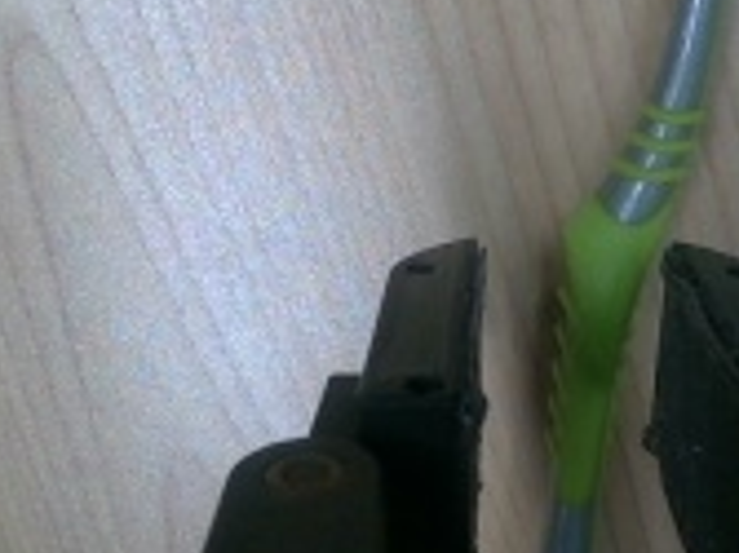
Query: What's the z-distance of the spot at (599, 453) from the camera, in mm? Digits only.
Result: 117
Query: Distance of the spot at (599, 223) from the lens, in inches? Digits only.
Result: 4.2
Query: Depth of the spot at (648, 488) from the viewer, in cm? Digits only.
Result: 12.9
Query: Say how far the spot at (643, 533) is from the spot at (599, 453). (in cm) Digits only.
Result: 2.2
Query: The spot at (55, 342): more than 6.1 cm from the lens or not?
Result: yep
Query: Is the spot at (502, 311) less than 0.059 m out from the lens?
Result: nope
